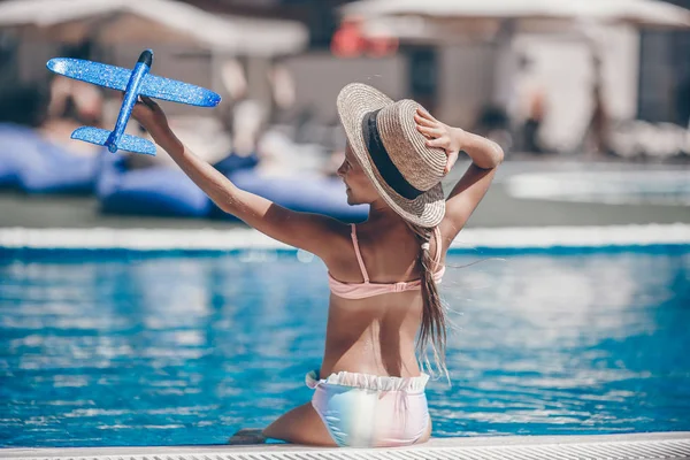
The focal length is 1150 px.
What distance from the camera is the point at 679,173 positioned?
1827 cm

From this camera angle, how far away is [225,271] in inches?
361

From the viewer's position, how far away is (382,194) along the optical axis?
3.34 m

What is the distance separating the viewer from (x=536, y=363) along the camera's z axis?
20.6 ft

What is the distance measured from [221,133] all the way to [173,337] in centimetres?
1107

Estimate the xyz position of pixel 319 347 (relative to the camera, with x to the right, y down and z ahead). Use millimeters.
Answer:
(-149, 677, 6633)

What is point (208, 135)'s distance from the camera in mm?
21453

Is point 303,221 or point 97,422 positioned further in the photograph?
point 97,422

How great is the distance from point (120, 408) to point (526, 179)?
1292 centimetres

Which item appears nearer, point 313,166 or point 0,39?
point 313,166

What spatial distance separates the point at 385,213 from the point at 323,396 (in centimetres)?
59

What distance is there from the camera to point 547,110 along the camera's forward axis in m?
24.1

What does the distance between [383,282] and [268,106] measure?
80.6 feet

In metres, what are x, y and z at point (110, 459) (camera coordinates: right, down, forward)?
(-0.70, 0.68, 3.44)

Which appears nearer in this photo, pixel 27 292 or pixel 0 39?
pixel 27 292

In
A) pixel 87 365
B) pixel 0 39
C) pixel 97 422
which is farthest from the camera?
pixel 0 39

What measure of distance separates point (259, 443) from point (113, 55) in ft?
69.8

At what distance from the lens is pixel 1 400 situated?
17.2 feet

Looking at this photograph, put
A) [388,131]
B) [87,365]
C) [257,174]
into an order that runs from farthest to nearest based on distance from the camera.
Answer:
[257,174] → [87,365] → [388,131]

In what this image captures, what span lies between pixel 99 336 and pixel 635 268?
16.1 feet

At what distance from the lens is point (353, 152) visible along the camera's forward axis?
3.40 meters

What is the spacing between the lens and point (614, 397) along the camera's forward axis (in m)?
5.60

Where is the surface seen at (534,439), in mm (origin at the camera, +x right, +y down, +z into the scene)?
(631, 700, 3850)
